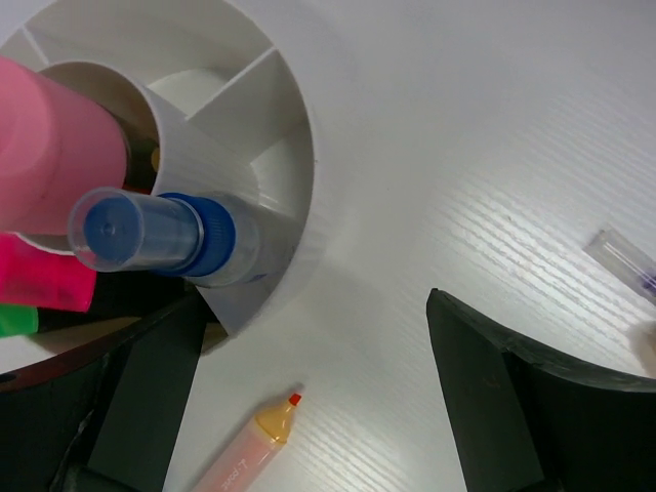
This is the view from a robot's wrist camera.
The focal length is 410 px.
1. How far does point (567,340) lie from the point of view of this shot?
Approximately 21.2 cm
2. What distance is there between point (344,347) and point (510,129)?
Approximately 15.0 cm
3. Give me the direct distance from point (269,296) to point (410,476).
Approximately 14.8 cm
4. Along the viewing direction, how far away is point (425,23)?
Approximately 22.5 cm
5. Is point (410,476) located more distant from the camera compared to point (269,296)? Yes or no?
Yes
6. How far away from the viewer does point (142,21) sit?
Approximately 16.4 cm
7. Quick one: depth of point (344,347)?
Approximately 22.7 cm
